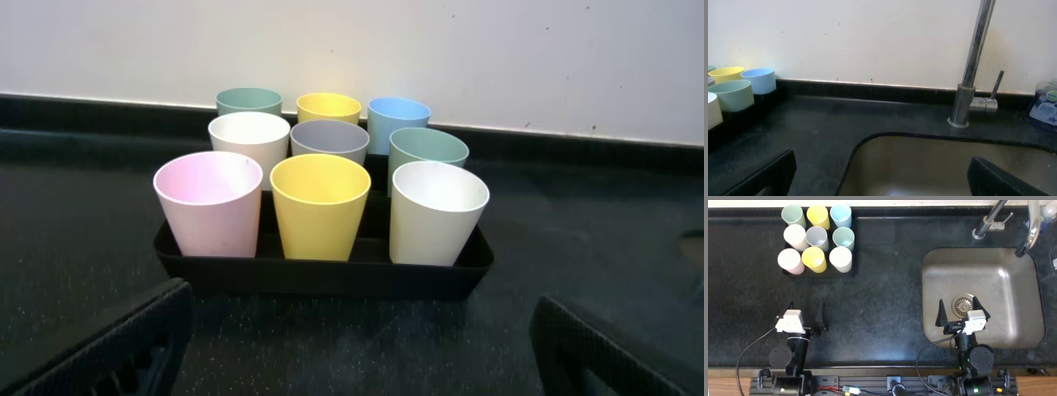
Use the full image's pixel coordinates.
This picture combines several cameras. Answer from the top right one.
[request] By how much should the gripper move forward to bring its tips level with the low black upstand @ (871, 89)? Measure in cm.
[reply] 39 centimeters
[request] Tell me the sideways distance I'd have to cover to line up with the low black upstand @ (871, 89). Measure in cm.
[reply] 4 centimeters left
